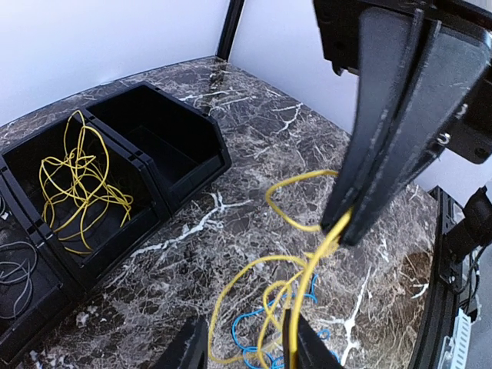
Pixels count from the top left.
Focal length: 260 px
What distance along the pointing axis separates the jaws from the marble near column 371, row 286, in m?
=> 0.165m
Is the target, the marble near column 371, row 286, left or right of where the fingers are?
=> right
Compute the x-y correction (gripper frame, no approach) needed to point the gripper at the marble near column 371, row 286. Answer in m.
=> 0.175m to the right / 0.162m down
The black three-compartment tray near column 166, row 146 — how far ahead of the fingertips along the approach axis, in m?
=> 0.314m
